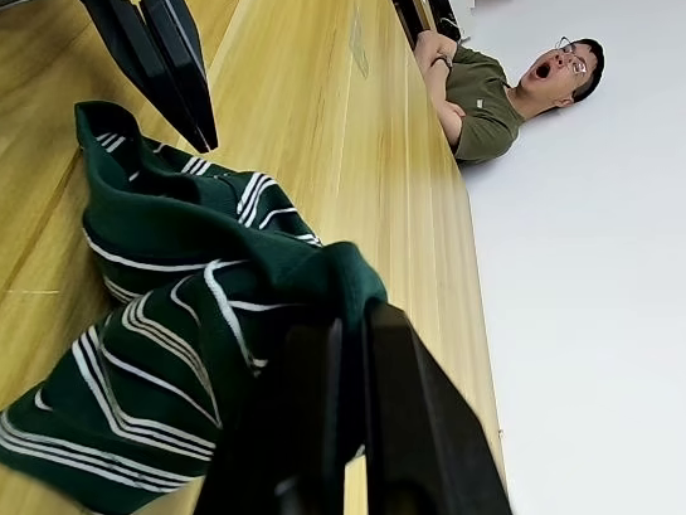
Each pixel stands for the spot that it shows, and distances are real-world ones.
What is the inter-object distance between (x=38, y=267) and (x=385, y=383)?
16.7 cm

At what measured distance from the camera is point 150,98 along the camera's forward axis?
0.166 metres

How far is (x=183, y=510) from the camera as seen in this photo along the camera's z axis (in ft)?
0.599

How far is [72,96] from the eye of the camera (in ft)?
0.633

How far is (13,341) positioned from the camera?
0.149 meters

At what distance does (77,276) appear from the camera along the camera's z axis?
175 mm

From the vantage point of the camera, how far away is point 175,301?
0.376ft

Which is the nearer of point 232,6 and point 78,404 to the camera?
point 78,404

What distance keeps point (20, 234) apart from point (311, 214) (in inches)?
8.47

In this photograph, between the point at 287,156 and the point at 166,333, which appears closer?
the point at 166,333

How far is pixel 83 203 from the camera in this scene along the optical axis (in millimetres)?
185

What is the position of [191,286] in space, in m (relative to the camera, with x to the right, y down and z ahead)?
(-0.043, 0.008, 0.110)

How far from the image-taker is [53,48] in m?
0.191

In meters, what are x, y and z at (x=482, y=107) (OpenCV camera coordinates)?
(0.407, -0.435, 1.121)

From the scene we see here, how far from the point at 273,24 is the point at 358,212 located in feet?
0.641

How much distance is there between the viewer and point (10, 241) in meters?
0.157

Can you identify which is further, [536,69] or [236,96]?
[536,69]

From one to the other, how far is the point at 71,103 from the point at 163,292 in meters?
0.134

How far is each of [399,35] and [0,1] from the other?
76.1cm

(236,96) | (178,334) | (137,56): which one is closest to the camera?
(178,334)

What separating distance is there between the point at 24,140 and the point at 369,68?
495mm

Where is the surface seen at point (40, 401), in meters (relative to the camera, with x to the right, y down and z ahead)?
(-0.106, 0.050, 0.135)

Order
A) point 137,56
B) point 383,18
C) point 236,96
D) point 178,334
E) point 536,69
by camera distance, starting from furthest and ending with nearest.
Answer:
point 536,69 → point 383,18 → point 236,96 → point 137,56 → point 178,334
